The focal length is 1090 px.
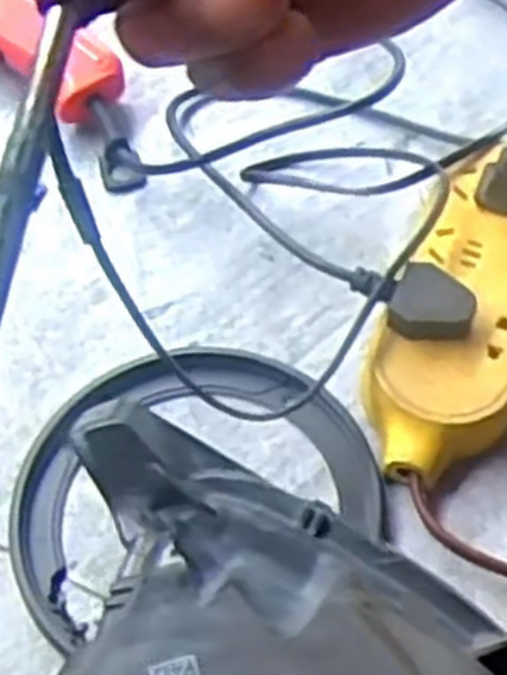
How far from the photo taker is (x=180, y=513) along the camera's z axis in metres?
0.37

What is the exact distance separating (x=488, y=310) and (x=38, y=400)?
0.699ft

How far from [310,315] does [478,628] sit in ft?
0.69

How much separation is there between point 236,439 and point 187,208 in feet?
0.45

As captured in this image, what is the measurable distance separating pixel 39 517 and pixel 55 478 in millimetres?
18

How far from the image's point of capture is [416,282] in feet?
1.59

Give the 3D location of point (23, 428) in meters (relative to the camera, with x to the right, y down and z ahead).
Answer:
(-0.105, 0.041, 0.505)

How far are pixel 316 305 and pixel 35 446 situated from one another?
0.494 ft

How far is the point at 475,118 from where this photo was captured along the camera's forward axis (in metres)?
0.60

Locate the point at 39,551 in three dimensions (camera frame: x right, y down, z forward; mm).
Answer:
(-92, 92, 476)

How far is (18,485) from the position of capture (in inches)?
19.19

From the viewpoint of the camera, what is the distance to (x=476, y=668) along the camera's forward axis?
1.076 ft

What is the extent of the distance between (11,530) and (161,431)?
129mm

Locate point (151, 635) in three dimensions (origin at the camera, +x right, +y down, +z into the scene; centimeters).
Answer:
(-2.9, 8.4, 31.1)

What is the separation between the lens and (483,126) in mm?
605

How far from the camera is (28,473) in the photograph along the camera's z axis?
1.610 ft

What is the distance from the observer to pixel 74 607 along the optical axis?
46.0 centimetres

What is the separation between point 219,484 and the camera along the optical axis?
0.38 meters
